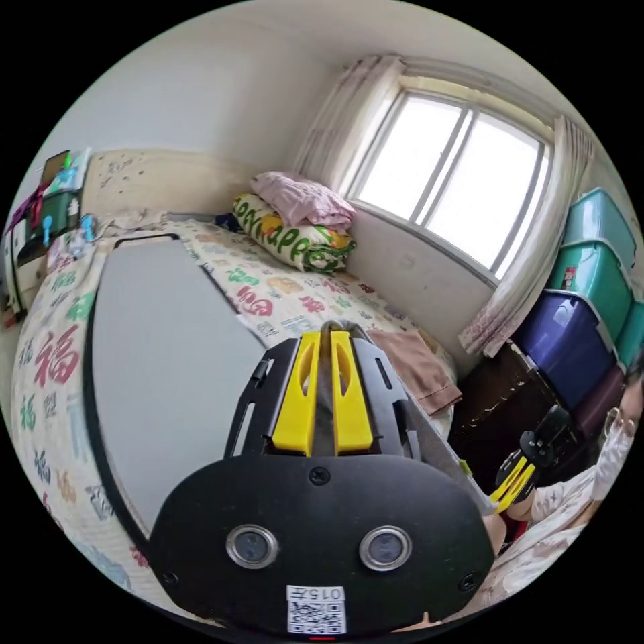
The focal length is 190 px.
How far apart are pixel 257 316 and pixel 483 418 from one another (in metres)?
0.968

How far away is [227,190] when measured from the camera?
1.330 metres

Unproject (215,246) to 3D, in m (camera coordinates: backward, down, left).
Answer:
(-0.952, -0.497, 0.673)

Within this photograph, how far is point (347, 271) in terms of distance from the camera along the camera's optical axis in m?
1.520

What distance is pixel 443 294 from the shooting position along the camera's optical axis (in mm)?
1096

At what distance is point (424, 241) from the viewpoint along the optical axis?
1.081 metres

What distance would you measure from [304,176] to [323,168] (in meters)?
0.250

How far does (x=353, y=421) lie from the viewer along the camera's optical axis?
0.218 ft

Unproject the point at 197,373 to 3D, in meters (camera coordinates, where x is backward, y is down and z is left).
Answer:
(-0.350, 0.098, 0.284)

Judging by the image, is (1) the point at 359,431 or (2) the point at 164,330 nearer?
(1) the point at 359,431

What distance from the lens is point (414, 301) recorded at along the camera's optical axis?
48.85 inches

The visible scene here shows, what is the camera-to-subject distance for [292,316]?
0.711 m

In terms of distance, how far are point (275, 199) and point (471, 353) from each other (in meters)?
1.568

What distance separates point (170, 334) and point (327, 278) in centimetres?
101.8

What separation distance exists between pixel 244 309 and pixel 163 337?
292 millimetres

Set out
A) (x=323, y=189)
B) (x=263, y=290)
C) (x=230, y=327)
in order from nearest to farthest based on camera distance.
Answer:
(x=230, y=327) < (x=263, y=290) < (x=323, y=189)

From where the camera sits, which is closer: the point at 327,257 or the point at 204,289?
the point at 204,289

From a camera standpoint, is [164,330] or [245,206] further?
[245,206]

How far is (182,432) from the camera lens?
24.7 cm

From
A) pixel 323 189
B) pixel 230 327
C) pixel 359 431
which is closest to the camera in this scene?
pixel 359 431

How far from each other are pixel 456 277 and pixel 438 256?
18.1 centimetres

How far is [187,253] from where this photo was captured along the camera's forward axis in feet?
2.454

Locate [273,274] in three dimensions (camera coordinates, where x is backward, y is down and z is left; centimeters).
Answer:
(-96.2, -29.6, 28.8)
